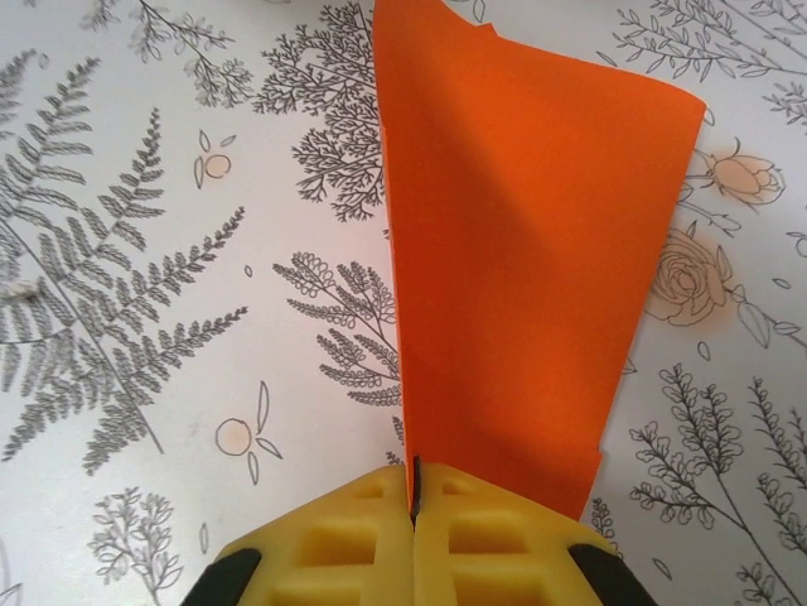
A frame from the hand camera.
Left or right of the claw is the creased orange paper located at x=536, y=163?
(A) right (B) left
(A)

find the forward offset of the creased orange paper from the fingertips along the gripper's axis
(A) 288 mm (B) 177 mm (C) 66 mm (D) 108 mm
(C)

